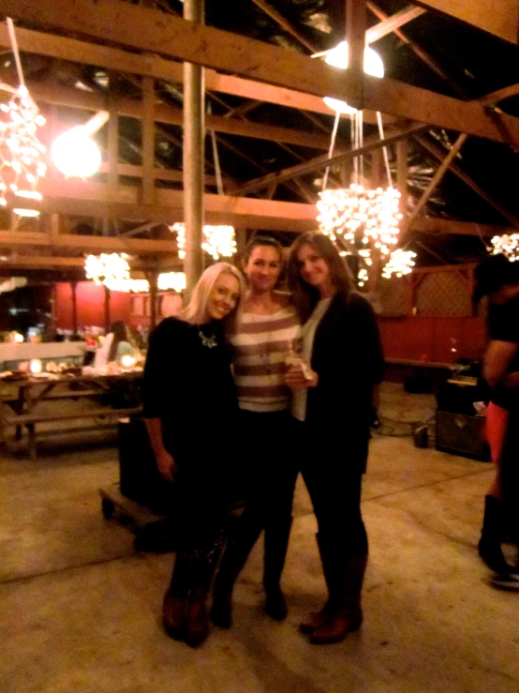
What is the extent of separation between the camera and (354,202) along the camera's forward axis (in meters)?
5.45

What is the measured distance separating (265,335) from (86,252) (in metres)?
10.4

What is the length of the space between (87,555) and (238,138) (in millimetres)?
7384

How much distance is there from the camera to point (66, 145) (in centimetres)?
533

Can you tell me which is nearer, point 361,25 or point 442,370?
point 361,25

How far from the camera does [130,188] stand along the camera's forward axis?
6.28 meters

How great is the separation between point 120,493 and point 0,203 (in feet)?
7.49

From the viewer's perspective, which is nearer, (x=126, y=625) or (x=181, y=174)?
(x=126, y=625)

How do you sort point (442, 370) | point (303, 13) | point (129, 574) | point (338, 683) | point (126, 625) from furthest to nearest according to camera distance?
point (442, 370), point (303, 13), point (129, 574), point (126, 625), point (338, 683)

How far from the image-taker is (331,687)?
84.1 inches

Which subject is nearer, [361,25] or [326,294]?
[326,294]

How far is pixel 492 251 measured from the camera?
9.30m

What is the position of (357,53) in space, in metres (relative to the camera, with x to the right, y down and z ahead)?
(0.57, -1.71, 3.29)

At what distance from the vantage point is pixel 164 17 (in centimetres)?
260

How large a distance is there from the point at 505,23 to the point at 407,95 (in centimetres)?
69

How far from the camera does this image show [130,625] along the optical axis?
2.58 metres

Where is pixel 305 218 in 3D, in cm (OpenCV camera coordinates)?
(62, -172, 755)

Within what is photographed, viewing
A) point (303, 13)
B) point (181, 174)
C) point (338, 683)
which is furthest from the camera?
point (181, 174)

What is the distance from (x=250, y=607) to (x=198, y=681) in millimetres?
590

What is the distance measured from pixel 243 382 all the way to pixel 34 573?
5.77 feet

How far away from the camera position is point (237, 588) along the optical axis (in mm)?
2947

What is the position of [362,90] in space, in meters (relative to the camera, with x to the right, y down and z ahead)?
(0.60, -1.49, 3.29)

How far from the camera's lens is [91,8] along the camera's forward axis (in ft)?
7.86
